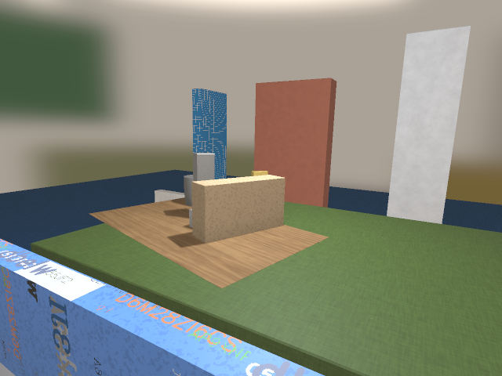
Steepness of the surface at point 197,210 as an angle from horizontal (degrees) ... 90
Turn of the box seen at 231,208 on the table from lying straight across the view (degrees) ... 37
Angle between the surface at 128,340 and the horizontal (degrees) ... 90
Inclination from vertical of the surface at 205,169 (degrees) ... 0
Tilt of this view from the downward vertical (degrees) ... 79
